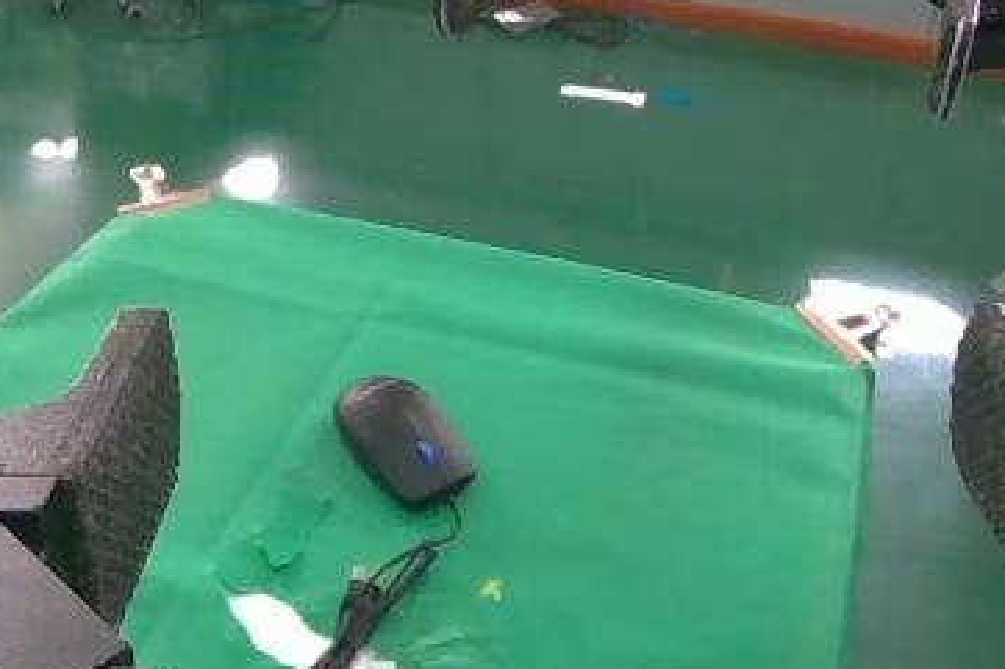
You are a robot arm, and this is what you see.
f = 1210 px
Tell me the distance from the camera to the mouse. A rough figure will do. Reply in plain English.
Close to 72 cm.
Not the length, the width: how wide is the mouse? A rough figure will do. Reply in plain English.
Maybe 6 cm.
